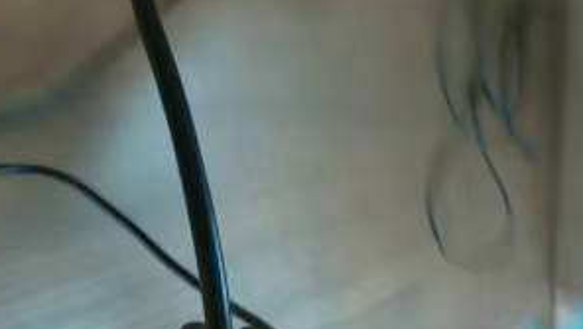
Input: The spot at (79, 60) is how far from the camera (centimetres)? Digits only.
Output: 27
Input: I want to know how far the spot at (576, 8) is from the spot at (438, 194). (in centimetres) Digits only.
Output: 39
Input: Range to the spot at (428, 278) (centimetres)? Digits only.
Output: 57
